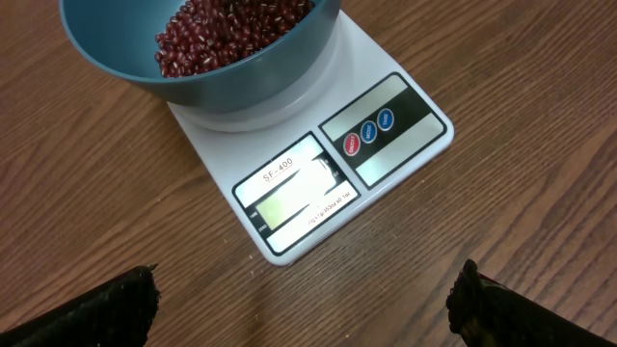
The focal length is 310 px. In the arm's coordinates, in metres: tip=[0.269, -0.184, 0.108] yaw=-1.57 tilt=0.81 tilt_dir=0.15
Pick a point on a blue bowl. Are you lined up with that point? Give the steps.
Blue bowl: pixel (112, 27)
Spot straight below the gripper: (336, 285)
Gap right in the image ≈ -0.134 m
Gap up in the image ≈ 0.154 m
Image right, in the arm's axes = (cos(yaw), sin(yaw)) = (cos(-1.57), sin(-1.57)) = (0.001, -1.000)
Image up, in the arm's axes = (-sin(yaw), cos(yaw)) = (1.000, 0.001)
Move = gap right * image right + gap up * image up = -0.134 * (0.001, -1.000) + 0.154 * (1.000, 0.001) = (0.154, 0.134) m
Goal = tip + move = (0.269, -0.184) + (0.154, 0.134) = (0.423, -0.050) m
Length of the move = sqrt(0.154^2 + 0.134^2) = 0.204 m
Lined up (within 0.02 m)? 0.204 >= 0.02, so no
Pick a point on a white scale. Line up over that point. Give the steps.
White scale: pixel (307, 154)
Spot straight below the gripper: (336, 285)
Gap right in the image ≈ -0.016 m
Gap up in the image ≈ 0.083 m
Image right, in the arm's axes = (cos(yaw), sin(yaw)) = (cos(-1.57), sin(-1.57)) = (0.001, -1.000)
Image up, in the arm's axes = (-sin(yaw), cos(yaw)) = (1.000, 0.001)
Move = gap right * image right + gap up * image up = -0.016 * (0.001, -1.000) + 0.083 * (1.000, 0.001) = (0.083, 0.016) m
Goal = tip + move = (0.269, -0.184) + (0.083, 0.016) = (0.352, -0.168) m
Length of the move = sqrt(0.083^2 + 0.016^2) = 0.085 m
Already lined up (within 0.02 m)? 0.085 >= 0.02, so no
